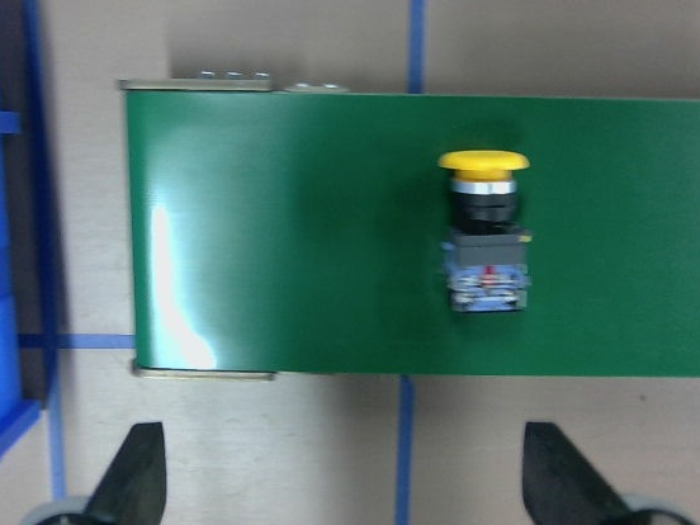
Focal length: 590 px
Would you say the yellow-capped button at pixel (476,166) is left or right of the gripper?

Right, judging by the image.

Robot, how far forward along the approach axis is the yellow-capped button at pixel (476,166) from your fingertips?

Something like 14.3cm.

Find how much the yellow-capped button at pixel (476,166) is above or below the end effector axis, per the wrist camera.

Jog 7.0cm up.

